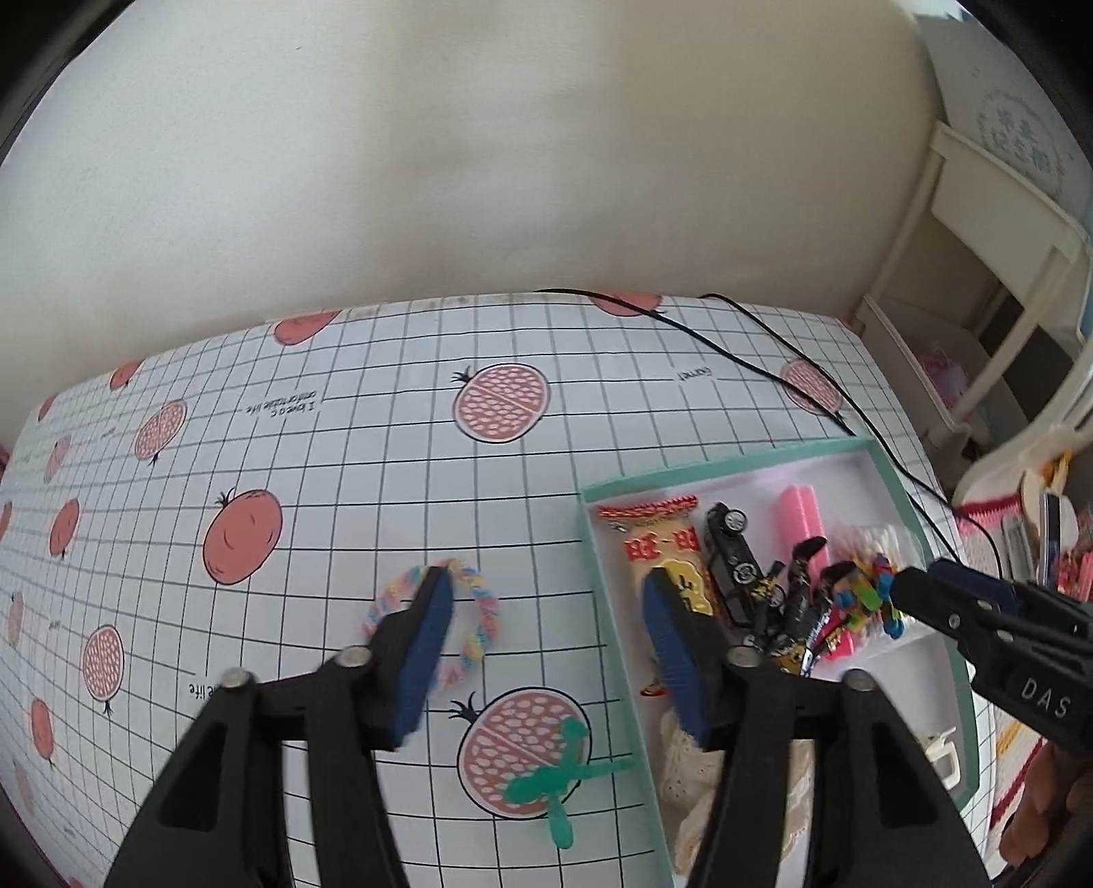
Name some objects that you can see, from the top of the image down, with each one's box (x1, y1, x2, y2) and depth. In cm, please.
1. pink plastic block: [777, 485, 831, 581]; 21.0 cm
2. red and yellow snack packet: [597, 495, 715, 617]; 20.0 cm
3. black toy car: [704, 503, 764, 628]; 18.5 cm
4. colorful beaded toy: [363, 558, 499, 689]; 19.6 cm
5. beige cloth: [658, 710, 814, 876]; 13.5 cm
6. green dragonfly toy: [503, 717, 633, 849]; 15.6 cm

